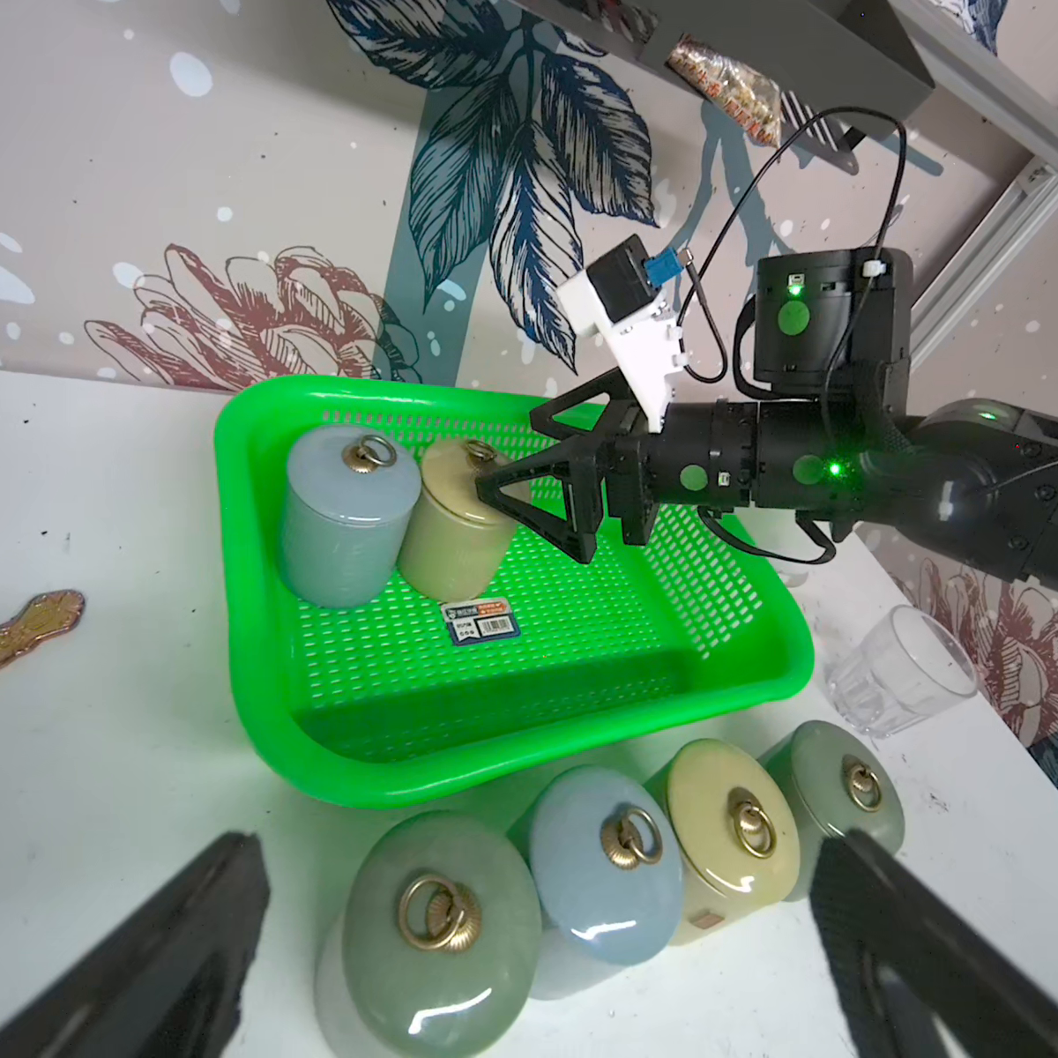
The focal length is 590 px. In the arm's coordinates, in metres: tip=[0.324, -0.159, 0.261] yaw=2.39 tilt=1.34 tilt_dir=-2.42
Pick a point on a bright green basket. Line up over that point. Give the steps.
Bright green basket: at (662, 637)
Spot straight below the gripper: below the image
Offset right in the image ≈ 0.208 m
Offset up in the image ≈ 0.277 m
Image right, in the arm's axes = (cos(yaw), sin(yaw)) = (cos(2.39), sin(2.39)) = (-0.731, 0.683)
Image up, in the arm's axes = (-sin(yaw), cos(yaw)) = (-0.683, -0.731)
Move = offset right × image right + offset up × image up = 0.208 × (-0.731, 0.683) + 0.277 × (-0.683, -0.731) = (-0.341, -0.060) m
Target = tip + move = (0.324, -0.159) + (-0.341, -0.060) = (-0.017, -0.219) m
Length of the move = √((-0.341)² + (-0.060)²) = 0.346 m
Lined up already (within 0.02 m)? 0.346 ≥ 0.02, so no
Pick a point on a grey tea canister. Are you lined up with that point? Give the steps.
Grey tea canister: at (351, 497)
Spot straight below the gripper: below the image
Offset right in the image ≈ -0.058 m
Offset up in the image ≈ 0.229 m
Image right, in the arm's axes = (cos(yaw), sin(yaw)) = (cos(2.39), sin(2.39)) = (-0.731, 0.683)
Image up, in the arm's axes = (-sin(yaw), cos(yaw)) = (-0.683, -0.731)
Move = offset right × image right + offset up × image up = -0.058 × (-0.731, 0.683) + 0.229 × (-0.683, -0.731) = (-0.114, -0.207) m
Target = tip + move = (0.324, -0.159) + (-0.114, -0.207) = (0.210, -0.366) m
Length of the move = √((-0.114)² + (-0.207)²) = 0.236 m
Lined up (within 0.02 m)? 0.236 ≥ 0.02, so no
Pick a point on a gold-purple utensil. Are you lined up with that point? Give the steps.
Gold-purple utensil: at (51, 614)
Spot straight below the gripper: below the image
Offset right in the image ≈ -0.192 m
Offset up in the image ≈ 0.173 m
Image right, in the arm's axes = (cos(yaw), sin(yaw)) = (cos(2.39), sin(2.39)) = (-0.731, 0.683)
Image up, in the arm's axes = (-sin(yaw), cos(yaw)) = (-0.683, -0.731)
Move = offset right × image right + offset up × image up = -0.192 × (-0.731, 0.683) + 0.173 × (-0.683, -0.731) = (0.022, -0.258) m
Target = tip + move = (0.324, -0.159) + (0.022, -0.258) = (0.346, -0.417) m
Length of the move = √(0.022² + (-0.258)²) = 0.259 m
Lined up (within 0.02 m)? 0.259 ≥ 0.02, so no
